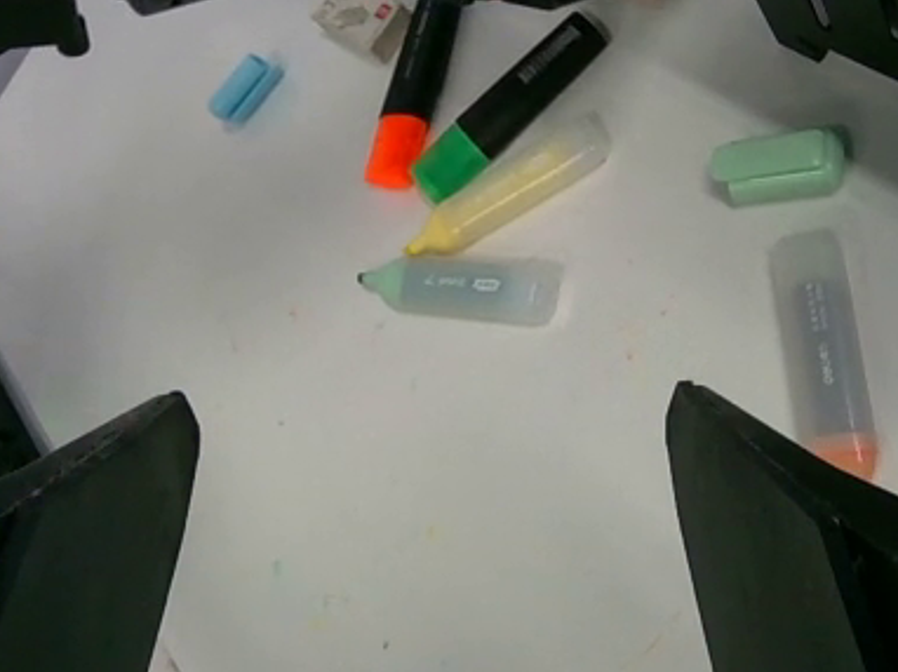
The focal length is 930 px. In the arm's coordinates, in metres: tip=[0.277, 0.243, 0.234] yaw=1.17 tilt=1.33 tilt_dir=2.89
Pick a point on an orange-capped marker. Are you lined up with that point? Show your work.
Orange-capped marker: at (424, 59)
Spot straight below the gripper: (774, 557)
Offset right in the image: about -0.125 m
Offset up in the image: about 0.238 m
Image right, in the arm's axes = (cos(yaw), sin(yaw)) = (cos(1.17), sin(1.17)) = (0.390, 0.921)
Image up, in the arm's axes = (-sin(yaw), cos(yaw)) = (-0.921, 0.390)
Move = offset right * image right + offset up * image up = -0.125 * (0.390, 0.921) + 0.238 * (-0.921, 0.390) = (-0.268, -0.022) m
Target = tip + move = (0.277, 0.243) + (-0.268, -0.022) = (0.009, 0.221) m
Distance to move = sqrt((-0.268)^2 + (-0.022)^2) = 0.269 m
Lined up (within 0.02 m)? 0.269 >= 0.02, so no
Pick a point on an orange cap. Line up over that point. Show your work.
Orange cap: at (403, 135)
Spot straight below the gripper: (774, 557)
Offset right in the image: about -0.137 m
Offset up in the image: about 0.201 m
Image right, in the arm's axes = (cos(yaw), sin(yaw)) = (cos(1.17), sin(1.17)) = (0.390, 0.921)
Image up, in the arm's axes = (-sin(yaw), cos(yaw)) = (-0.921, 0.390)
Move = offset right * image right + offset up * image up = -0.137 * (0.390, 0.921) + 0.201 * (-0.921, 0.390) = (-0.239, -0.048) m
Target = tip + move = (0.277, 0.243) + (-0.239, -0.048) = (0.038, 0.195) m
Distance to move = sqrt((-0.239)^2 + (-0.048)^2) = 0.244 m
Lined up before the move (within 0.02 m)? 0.244 >= 0.02, so no
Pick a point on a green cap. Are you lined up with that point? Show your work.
Green cap: at (445, 170)
Spot straight below the gripper: (774, 557)
Offset right in the image: about -0.116 m
Offset up in the image: about 0.177 m
Image right, in the arm's axes = (cos(yaw), sin(yaw)) = (cos(1.17), sin(1.17)) = (0.390, 0.921)
Image up, in the arm's axes = (-sin(yaw), cos(yaw)) = (-0.921, 0.390)
Move = offset right * image right + offset up * image up = -0.116 * (0.390, 0.921) + 0.177 * (-0.921, 0.390) = (-0.208, -0.038) m
Target = tip + move = (0.277, 0.243) + (-0.208, -0.038) = (0.069, 0.205) m
Distance to move = sqrt((-0.208)^2 + (-0.038)^2) = 0.211 m
Lined up (within 0.02 m)? 0.211 >= 0.02, so no
